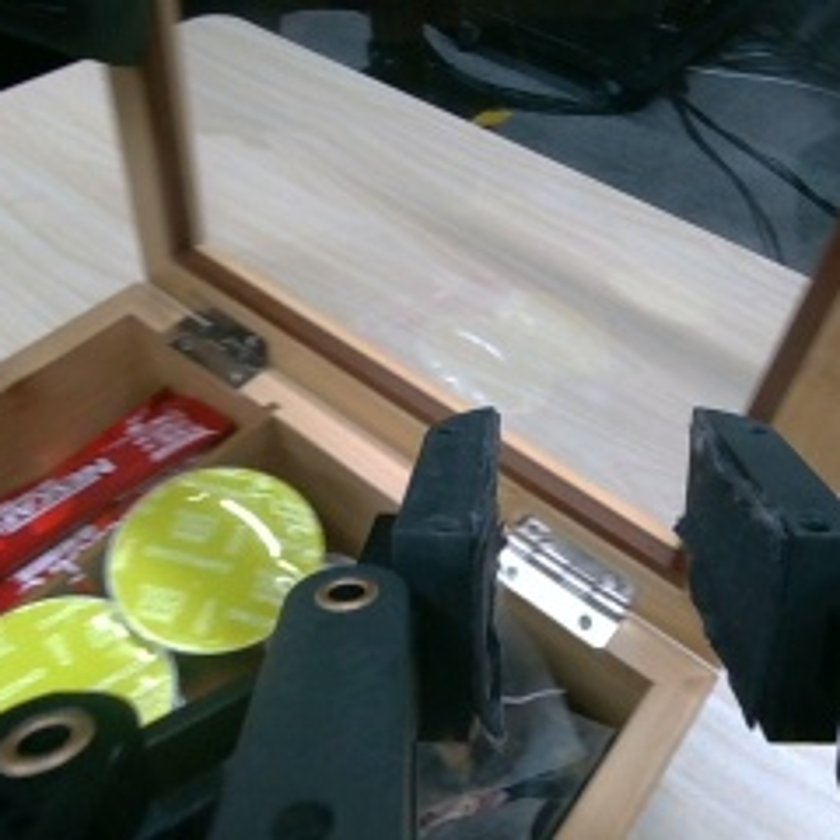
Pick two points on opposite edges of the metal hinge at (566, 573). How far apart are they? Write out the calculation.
Real size ≈ 1.8 cm
Edges: (543, 608), (582, 551)
Apparent size = √((582 − 543)² + (608 − 551)²) = 69 px
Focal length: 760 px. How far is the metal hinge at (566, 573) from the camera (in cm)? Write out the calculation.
Depth = focal length × real size / apparent size = 760 × 1.8 / 69 = 19.8 cm
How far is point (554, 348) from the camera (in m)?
0.362
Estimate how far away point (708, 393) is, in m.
0.351
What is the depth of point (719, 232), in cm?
146.7
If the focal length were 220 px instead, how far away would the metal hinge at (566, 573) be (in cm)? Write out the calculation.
Depth = focal length × real size / apparent size = 220 × 1.8 / 69 = 5.7 cm
